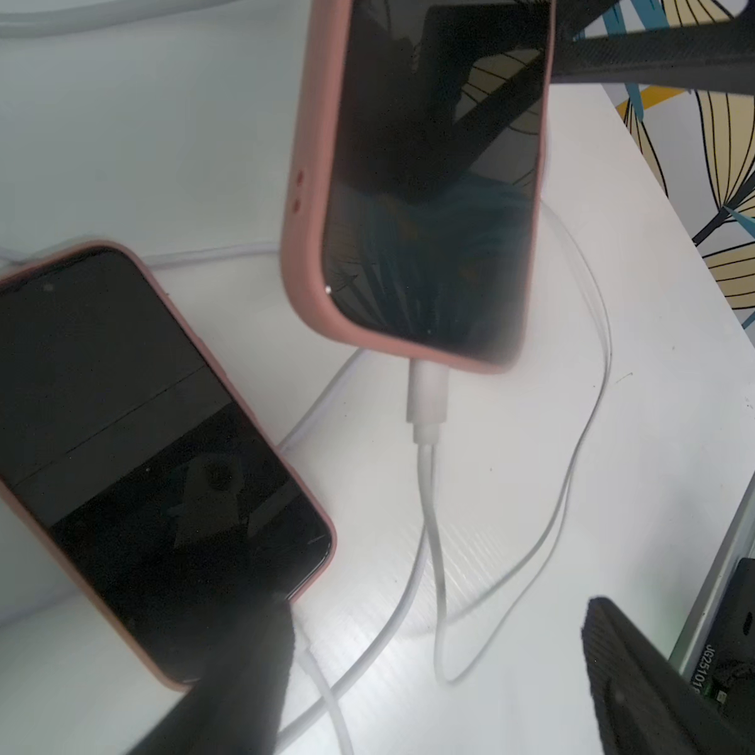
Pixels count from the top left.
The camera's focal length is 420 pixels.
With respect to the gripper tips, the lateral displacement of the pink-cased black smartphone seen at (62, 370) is 13 centimetres to the left.
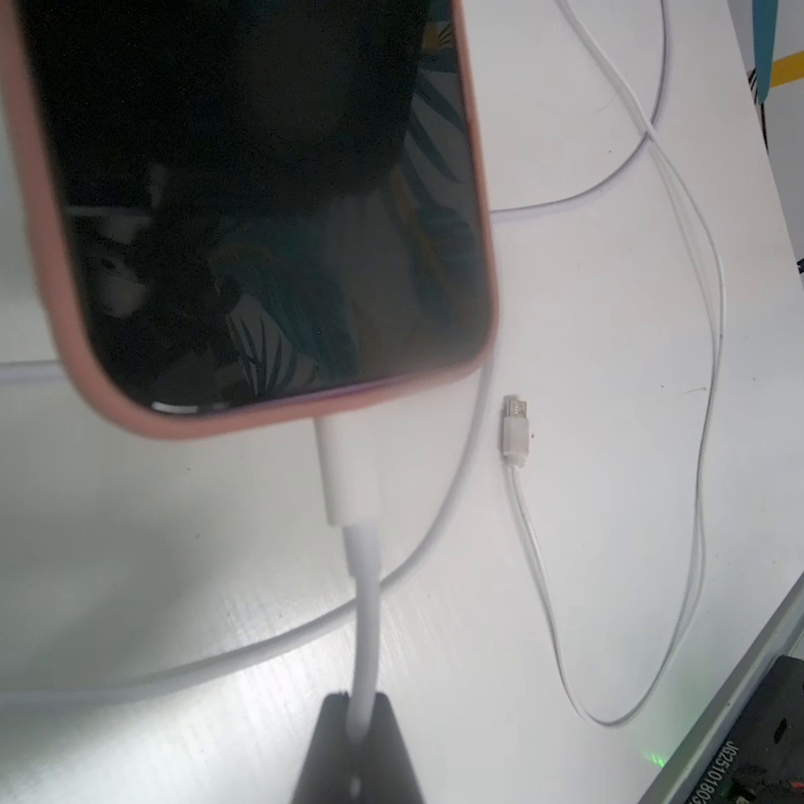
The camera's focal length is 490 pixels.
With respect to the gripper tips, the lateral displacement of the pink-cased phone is 4 centimetres to the left.
